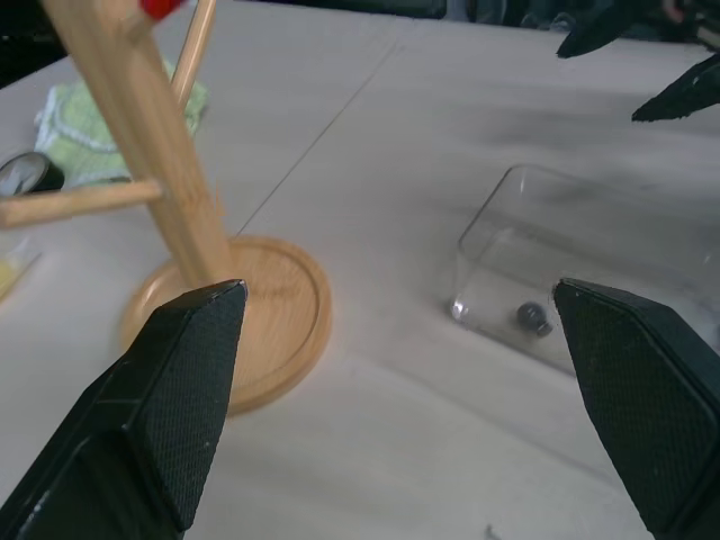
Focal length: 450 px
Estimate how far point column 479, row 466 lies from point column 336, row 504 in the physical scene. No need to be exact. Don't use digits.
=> seven centimetres
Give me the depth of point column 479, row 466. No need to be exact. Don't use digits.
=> twenty-one centimetres
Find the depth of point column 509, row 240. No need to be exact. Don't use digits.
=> thirty-one centimetres
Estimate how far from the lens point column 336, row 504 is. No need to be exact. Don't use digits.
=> twenty centimetres
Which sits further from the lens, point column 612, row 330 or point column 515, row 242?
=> point column 515, row 242
